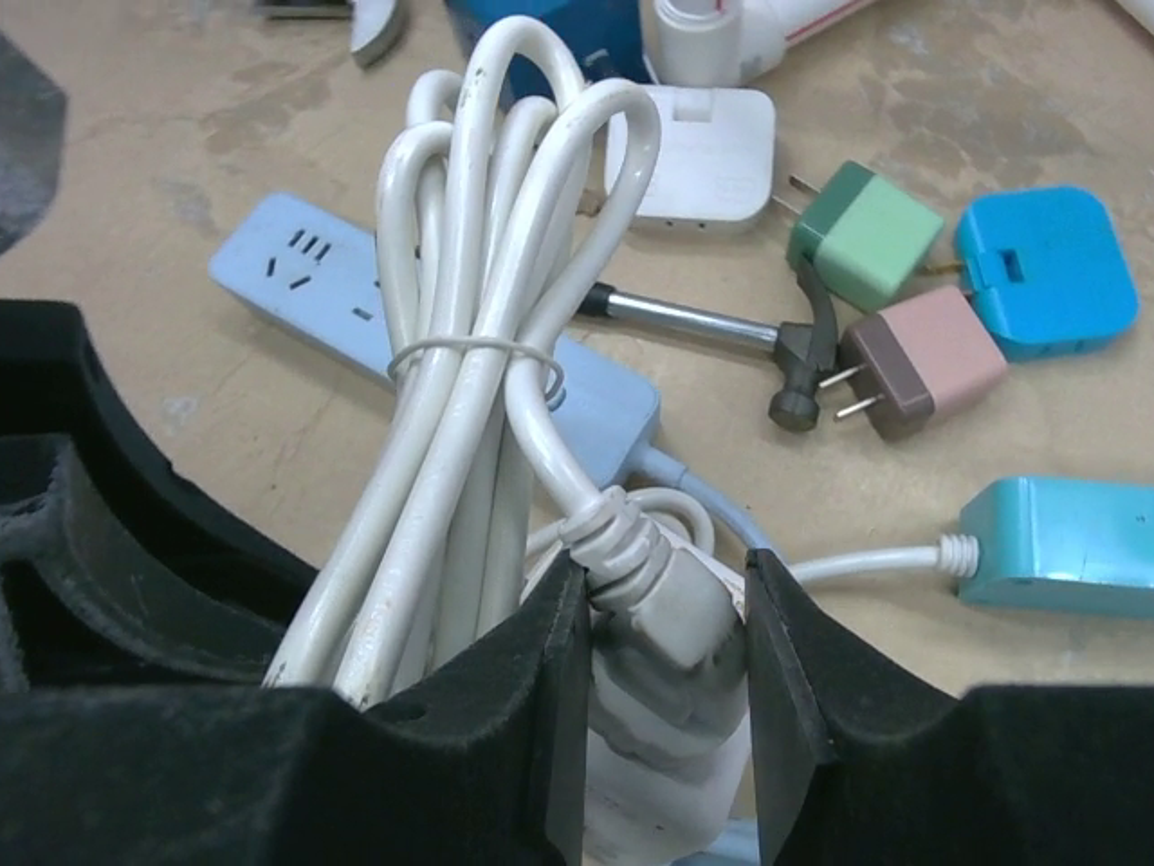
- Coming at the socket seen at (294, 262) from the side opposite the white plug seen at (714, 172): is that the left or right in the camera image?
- Left.
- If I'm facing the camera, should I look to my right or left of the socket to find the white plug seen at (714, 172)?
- Left.
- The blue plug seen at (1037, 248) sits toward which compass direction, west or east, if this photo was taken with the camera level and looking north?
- East.
